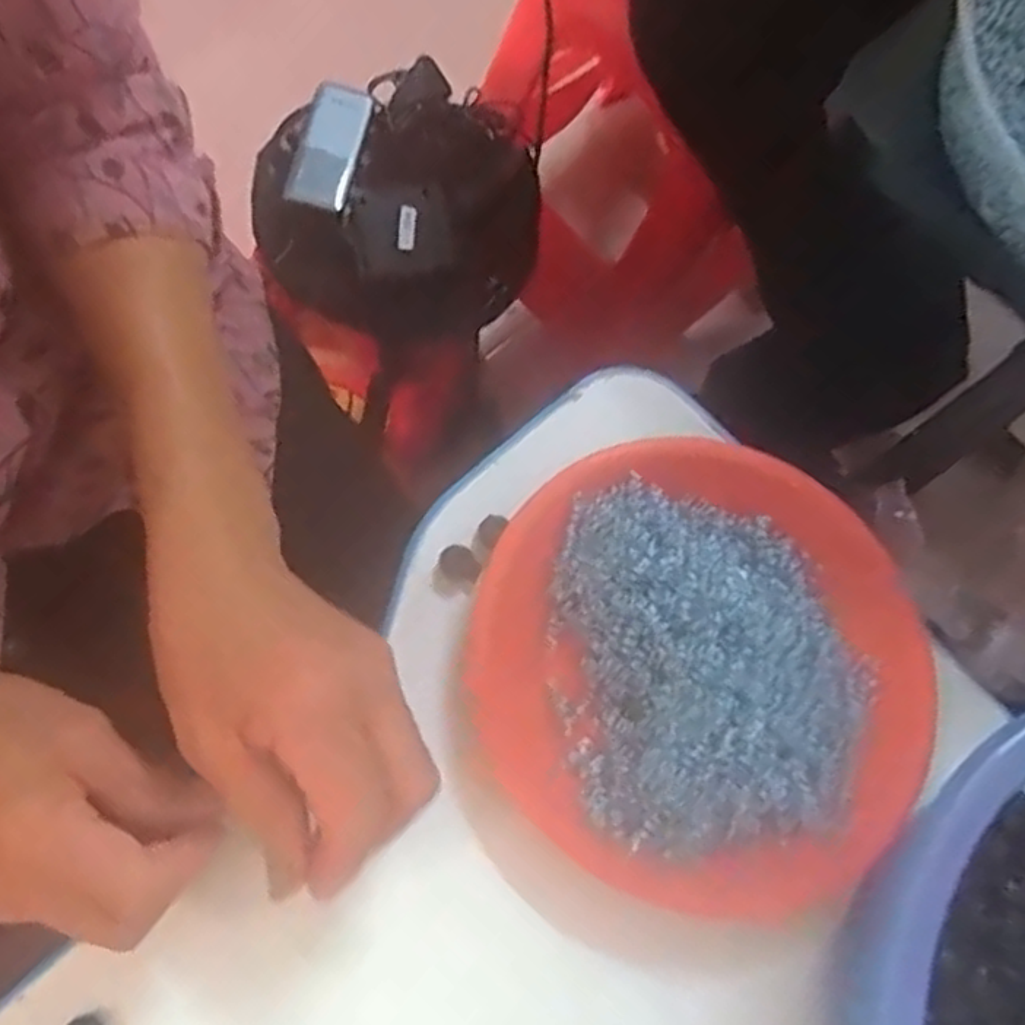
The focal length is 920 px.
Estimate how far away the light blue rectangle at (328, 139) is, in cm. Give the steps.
Opposite edges: (348, 86), (310, 207)
True size ≈ 11.0 cm
Size in the image = sqrt((348 - 310)^2 + (207 - 86)^2) = 127 px
Distance = focal length * true size / size in the image = 920 * 11.0 / 127 = 79.7 cm
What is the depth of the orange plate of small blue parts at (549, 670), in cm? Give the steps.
Opposite edges: (704, 437), (707, 918)
True size ≈ 20.3 cm
Size in the image = sqrt((707 - 704)^2 + (918 - 437)^2) = 481 px
Distance = focal length * true size / size in the image = 920 * 20.3 / 481 = 38.8 cm
